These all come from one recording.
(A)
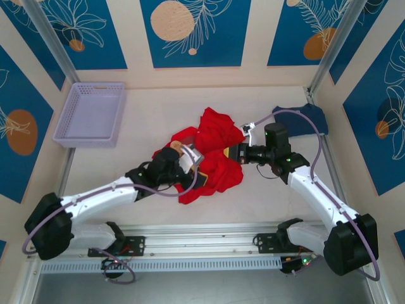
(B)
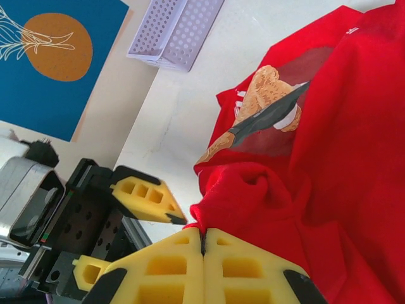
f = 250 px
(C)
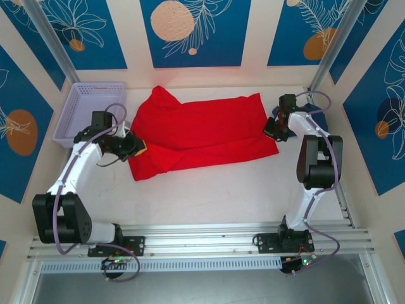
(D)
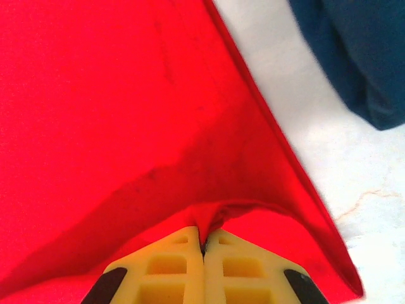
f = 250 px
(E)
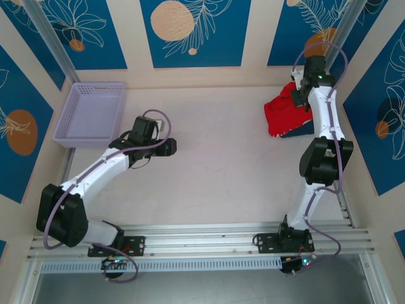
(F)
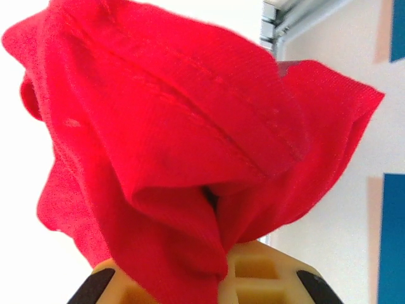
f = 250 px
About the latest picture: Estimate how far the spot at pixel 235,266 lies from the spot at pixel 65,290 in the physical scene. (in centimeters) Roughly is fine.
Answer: 26 cm.
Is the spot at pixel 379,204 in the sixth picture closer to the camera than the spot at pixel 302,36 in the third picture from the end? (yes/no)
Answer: No.
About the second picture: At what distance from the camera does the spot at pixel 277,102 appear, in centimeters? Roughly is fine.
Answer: 28 cm.
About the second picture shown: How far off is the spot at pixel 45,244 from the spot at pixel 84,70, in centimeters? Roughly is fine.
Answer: 61 cm.
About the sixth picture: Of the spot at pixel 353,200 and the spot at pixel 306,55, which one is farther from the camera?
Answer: The spot at pixel 306,55.
